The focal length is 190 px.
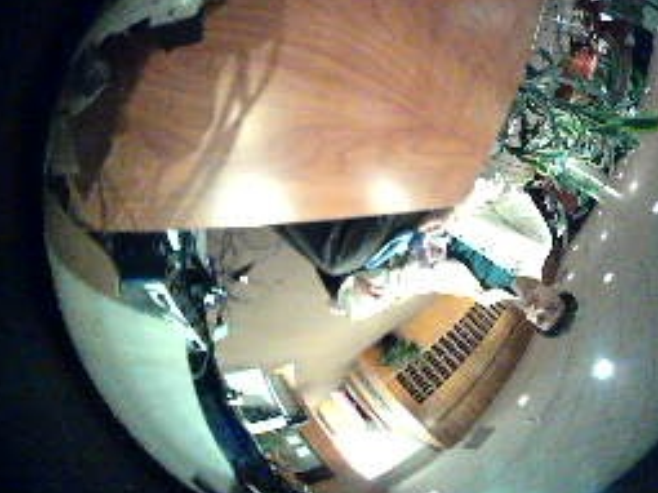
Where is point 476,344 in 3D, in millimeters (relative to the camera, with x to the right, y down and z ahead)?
(3363, 2728, 3805)

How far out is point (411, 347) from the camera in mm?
3828

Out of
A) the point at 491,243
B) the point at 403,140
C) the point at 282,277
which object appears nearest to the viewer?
the point at 403,140

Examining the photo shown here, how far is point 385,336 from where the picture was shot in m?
4.338

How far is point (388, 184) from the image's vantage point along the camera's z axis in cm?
18.7

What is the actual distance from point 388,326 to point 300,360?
191.4cm

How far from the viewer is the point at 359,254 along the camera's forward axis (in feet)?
1.810

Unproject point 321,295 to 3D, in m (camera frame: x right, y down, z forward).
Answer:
(-0.080, 0.446, 1.838)

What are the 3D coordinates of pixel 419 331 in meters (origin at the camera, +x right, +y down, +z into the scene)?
(1.991, 2.145, 4.257)

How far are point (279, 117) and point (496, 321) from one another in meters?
6.189

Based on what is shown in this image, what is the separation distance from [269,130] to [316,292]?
1.730 m

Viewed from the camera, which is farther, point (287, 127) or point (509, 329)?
point (509, 329)

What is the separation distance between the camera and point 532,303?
0.445m

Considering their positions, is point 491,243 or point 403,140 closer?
point 403,140

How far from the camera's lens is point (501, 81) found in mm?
128

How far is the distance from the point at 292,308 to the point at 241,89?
1.829 m

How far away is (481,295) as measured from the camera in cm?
66.5

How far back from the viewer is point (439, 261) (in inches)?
27.00

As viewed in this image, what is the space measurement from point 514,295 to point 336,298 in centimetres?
74.4

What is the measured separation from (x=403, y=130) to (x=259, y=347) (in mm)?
2353

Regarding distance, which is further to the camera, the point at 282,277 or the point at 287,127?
the point at 282,277

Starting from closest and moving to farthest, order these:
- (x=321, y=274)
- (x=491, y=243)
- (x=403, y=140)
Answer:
(x=403, y=140) < (x=491, y=243) < (x=321, y=274)

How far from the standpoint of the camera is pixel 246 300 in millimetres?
1451
